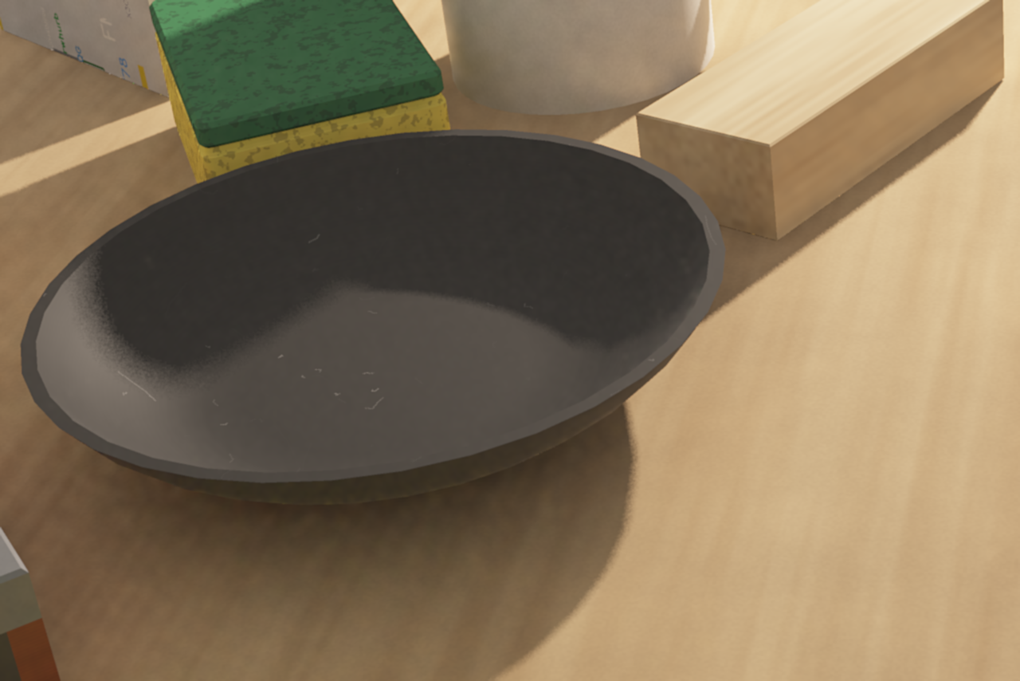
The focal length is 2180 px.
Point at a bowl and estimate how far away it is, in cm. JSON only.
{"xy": [374, 314], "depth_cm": 45.1}
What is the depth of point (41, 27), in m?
0.616
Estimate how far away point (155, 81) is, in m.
0.578
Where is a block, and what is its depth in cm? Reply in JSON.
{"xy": [821, 104], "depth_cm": 46.7}
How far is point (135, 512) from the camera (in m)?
0.406
